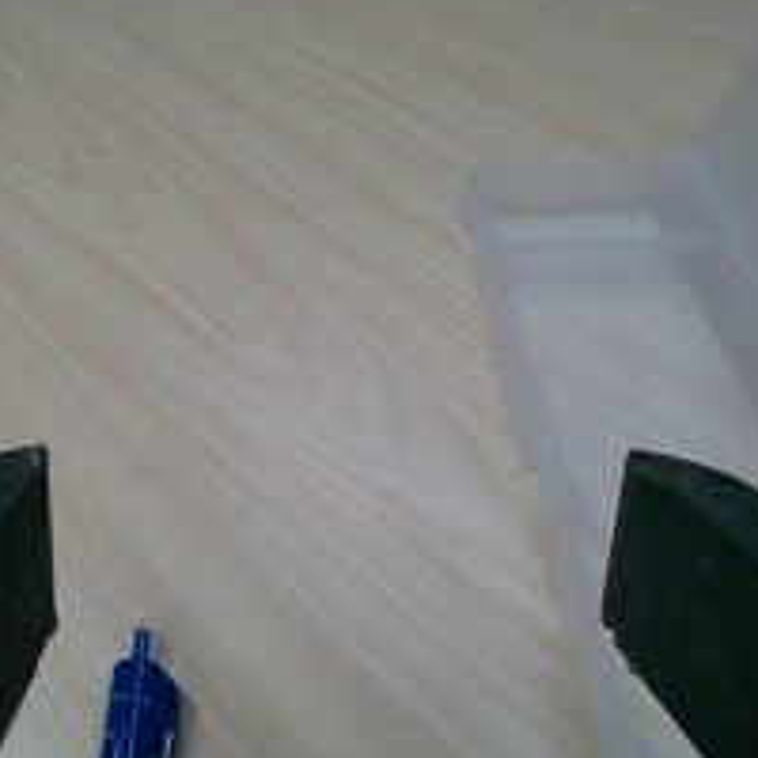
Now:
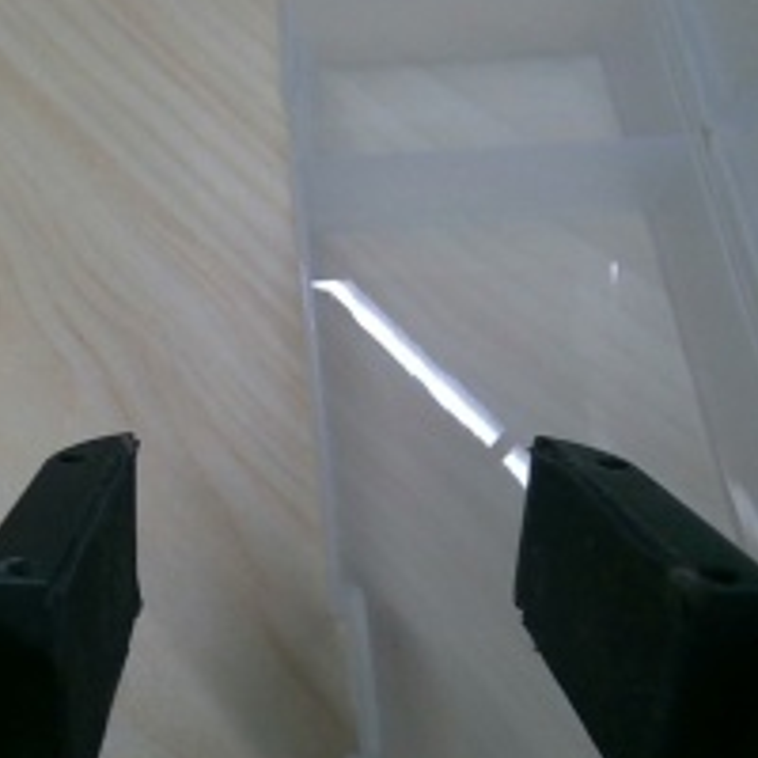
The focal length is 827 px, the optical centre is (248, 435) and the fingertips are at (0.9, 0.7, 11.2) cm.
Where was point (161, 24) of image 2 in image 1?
[387, 193]
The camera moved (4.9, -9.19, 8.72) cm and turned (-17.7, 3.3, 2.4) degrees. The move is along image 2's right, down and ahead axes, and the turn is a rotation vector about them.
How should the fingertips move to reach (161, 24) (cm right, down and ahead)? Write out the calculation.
In image 1: (387, 193)
Lens distortion: small
Without the rotation = (387, 193) rotated by (17.7, -3.3, -2.4) degrees = (338, -125)
Shift in x = 338 − 161 = 177 px
Pixels from centre = 338 − 248 = 90 px
Depth = (focal length × move right − pixels from centre × move ahead) / shift = (827 × 4.9 − 90 × 8.72) / 177 = (4052.3 − 784.8) / 177 = 3267.5 / 177 = 18.5 cm
Right of the camera = (x − centre x) × depth / focal length = (161 − 248) × 18.5 / 827 = -1.9 cm
Down from the camera = (y − centre y) × depth / focal length = (24 − 435) × 18.5 / 827 = -9.2 cm
From the fingertips = (right, down, depth) − fingertips = (-1.9, -9.2, 18.5) − (0.9, 0.7, 11.2) = (-2.8, -9.9, 7.3) cm
If I closed now, would that point be between the fingertips? no
